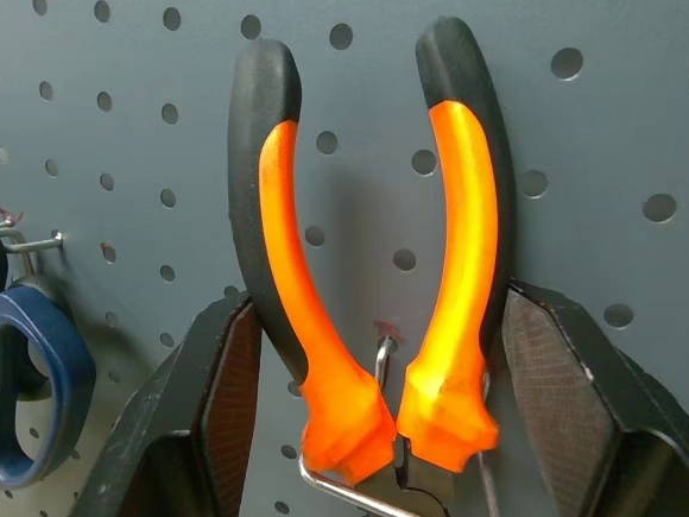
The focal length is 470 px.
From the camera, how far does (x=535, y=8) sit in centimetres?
9.5

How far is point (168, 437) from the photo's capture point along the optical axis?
6.0 cm

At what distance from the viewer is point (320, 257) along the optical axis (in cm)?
12.9

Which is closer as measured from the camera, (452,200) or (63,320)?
(452,200)

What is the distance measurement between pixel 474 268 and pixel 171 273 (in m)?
0.096

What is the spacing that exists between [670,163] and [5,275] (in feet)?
0.671

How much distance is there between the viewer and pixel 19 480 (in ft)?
0.555

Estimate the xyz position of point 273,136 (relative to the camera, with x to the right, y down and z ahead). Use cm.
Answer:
(-1.3, -2.2, 8.5)

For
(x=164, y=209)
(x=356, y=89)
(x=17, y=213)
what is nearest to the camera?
(x=356, y=89)

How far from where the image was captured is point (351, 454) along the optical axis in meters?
0.094

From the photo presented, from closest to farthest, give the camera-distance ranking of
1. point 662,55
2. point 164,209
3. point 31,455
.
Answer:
1. point 662,55
2. point 164,209
3. point 31,455

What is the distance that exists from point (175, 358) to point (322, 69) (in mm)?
78

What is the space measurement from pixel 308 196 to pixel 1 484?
6.48 inches

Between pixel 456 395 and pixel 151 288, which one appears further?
pixel 151 288

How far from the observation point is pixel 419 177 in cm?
11.3

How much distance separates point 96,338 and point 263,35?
0.122 m

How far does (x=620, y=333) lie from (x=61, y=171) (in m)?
0.170

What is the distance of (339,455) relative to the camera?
93mm

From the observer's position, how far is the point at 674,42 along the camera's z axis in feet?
0.292

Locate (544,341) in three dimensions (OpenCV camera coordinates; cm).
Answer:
(3.4, 1.4, 8.0)

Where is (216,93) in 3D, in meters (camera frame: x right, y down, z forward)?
(-0.034, -0.045, 0.126)

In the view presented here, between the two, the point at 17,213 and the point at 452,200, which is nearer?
the point at 452,200

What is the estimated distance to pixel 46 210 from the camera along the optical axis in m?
0.160
